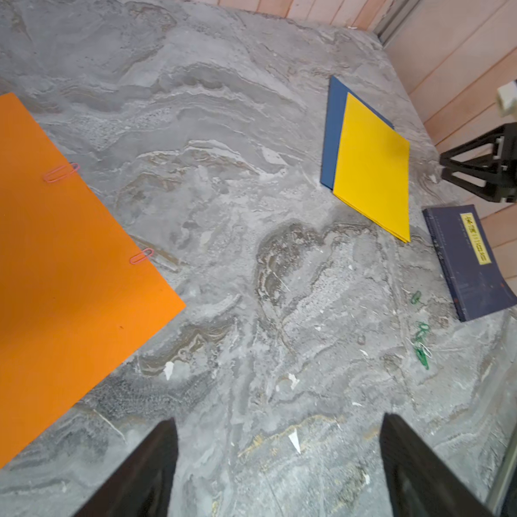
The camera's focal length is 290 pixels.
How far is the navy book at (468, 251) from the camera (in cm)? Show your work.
Real size ≈ 18.0 cm
Opposite edges: (453, 206), (490, 313)
Apparent size = √((490 − 453)² + (313 − 206)²) = 113 px
Depth = focal length × real size ÷ apparent size = 290 × 18.0 ÷ 113 = 46.2 cm
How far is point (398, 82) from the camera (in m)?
0.59
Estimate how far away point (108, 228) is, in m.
0.24
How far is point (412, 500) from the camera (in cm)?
7.6
